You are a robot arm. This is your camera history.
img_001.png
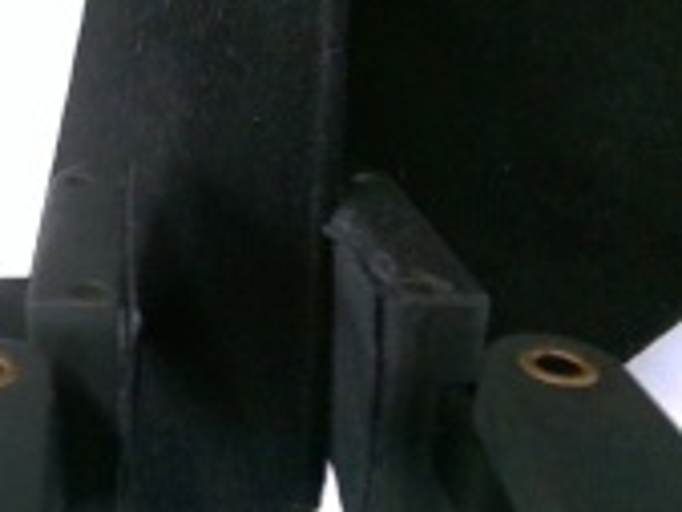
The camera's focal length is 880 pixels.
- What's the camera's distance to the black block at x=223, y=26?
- 114 mm
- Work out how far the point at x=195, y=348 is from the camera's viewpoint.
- 106 mm
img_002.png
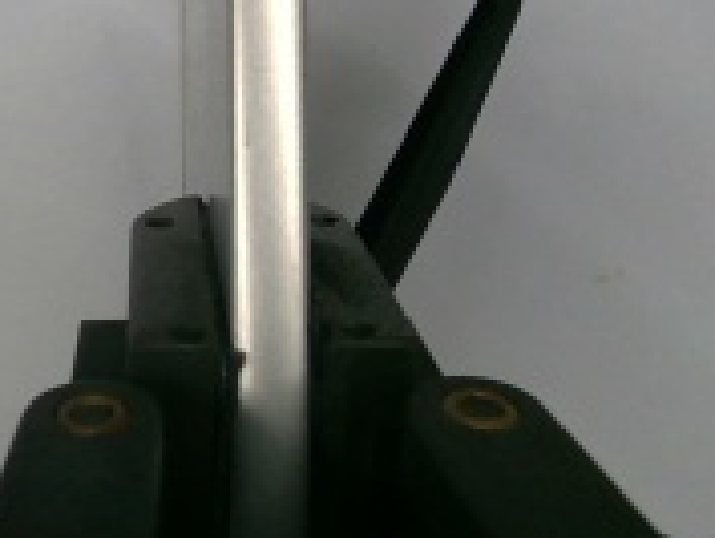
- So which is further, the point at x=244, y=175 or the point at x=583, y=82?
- the point at x=583, y=82
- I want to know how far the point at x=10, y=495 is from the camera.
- 60 mm
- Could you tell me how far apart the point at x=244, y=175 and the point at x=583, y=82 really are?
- 211 mm
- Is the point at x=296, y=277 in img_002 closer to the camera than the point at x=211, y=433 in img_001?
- yes
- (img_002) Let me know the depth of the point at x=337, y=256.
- 97 mm
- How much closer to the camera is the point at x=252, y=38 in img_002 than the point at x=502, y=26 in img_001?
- 81 mm
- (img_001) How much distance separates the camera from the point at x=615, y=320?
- 154 mm
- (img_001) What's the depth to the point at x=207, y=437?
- 99 mm
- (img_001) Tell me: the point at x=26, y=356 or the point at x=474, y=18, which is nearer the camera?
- the point at x=26, y=356
